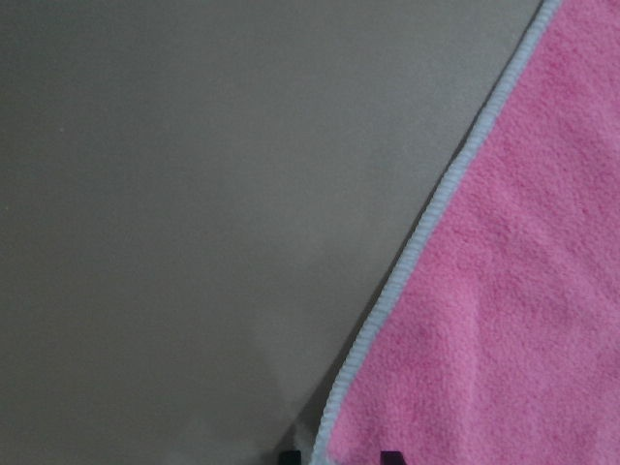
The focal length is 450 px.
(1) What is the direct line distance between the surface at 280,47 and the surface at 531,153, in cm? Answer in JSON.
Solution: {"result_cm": 10.8}
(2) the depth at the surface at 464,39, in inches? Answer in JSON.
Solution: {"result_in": 7.0}
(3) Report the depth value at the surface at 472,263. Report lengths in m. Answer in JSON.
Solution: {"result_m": 0.175}
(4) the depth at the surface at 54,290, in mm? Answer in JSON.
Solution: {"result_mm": 143}
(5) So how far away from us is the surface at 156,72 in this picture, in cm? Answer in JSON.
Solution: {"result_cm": 15.0}
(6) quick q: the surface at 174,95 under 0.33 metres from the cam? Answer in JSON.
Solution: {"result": true}
